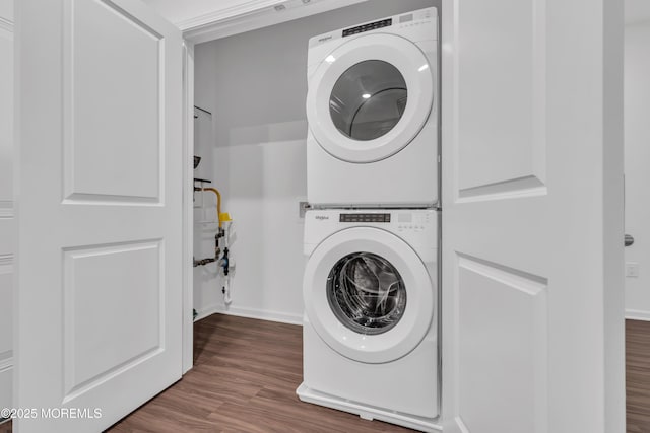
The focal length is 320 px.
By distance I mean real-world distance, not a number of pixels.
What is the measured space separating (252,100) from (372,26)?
1446 millimetres

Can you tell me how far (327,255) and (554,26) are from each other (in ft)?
3.49

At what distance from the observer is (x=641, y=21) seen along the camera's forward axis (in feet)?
6.59

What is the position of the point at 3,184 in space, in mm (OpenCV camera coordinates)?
(-1334, -135, 1319)

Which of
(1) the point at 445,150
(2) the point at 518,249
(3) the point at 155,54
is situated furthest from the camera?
(3) the point at 155,54

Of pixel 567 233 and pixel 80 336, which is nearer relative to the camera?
pixel 567 233

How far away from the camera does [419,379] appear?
1231mm

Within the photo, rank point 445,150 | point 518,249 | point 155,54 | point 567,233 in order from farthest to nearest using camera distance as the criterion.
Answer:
point 155,54 → point 445,150 → point 518,249 → point 567,233

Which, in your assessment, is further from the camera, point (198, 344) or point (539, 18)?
point (198, 344)

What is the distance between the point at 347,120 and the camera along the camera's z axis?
1479mm

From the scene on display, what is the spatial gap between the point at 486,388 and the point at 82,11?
1.67 meters

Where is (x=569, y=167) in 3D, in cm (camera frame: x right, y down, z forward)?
(32, -6, 41)

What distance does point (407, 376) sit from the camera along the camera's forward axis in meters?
1.25

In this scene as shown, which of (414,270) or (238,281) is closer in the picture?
(414,270)

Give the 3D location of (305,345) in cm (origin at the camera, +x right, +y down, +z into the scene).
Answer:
(-9, 58, 144)

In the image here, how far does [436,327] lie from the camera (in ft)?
4.00

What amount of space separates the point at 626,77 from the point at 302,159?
2.22m

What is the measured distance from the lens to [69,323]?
1.10 meters

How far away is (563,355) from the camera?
0.43m

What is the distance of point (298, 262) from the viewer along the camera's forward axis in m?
2.44

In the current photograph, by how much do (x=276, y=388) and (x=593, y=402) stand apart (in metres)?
1.44

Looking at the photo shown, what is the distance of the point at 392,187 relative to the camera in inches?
50.9

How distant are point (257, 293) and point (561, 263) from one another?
7.85ft
